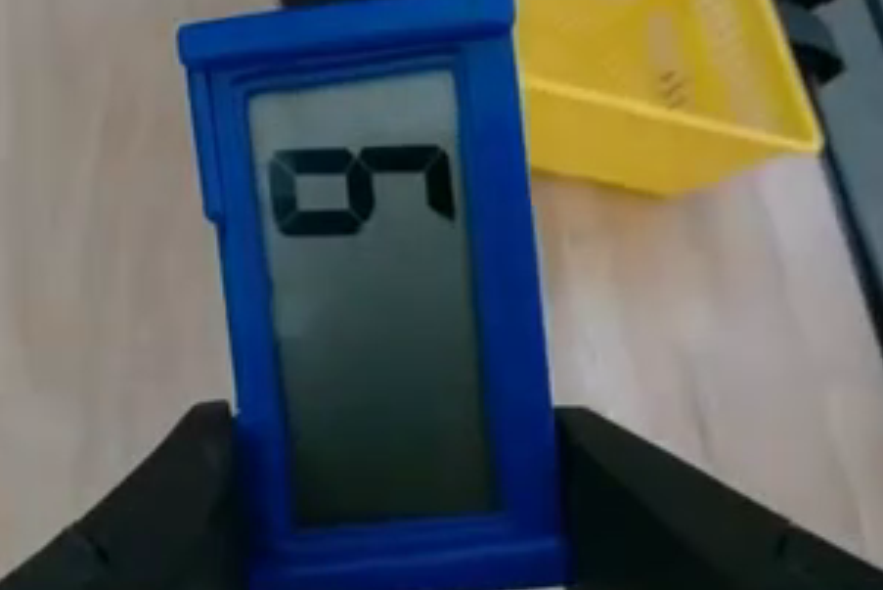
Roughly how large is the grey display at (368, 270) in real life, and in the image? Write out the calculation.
Real size ≈ 4.6 cm
Opposite edges: (351, 84), (392, 517)
Apparent size = √((392 - 351)² + (517 - 84)²) = 435 px
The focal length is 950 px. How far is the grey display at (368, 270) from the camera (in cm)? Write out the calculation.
Depth = focal length · real size / apparent size = 950 · 4.6 / 435 = 10.0 cm
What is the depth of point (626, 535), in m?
0.081
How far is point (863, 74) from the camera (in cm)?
223.9
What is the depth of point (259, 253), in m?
0.100
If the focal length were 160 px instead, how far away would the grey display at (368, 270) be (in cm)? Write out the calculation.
Depth = focal length · real size / apparent size = 160 · 4.6 / 435 = 1.7 cm
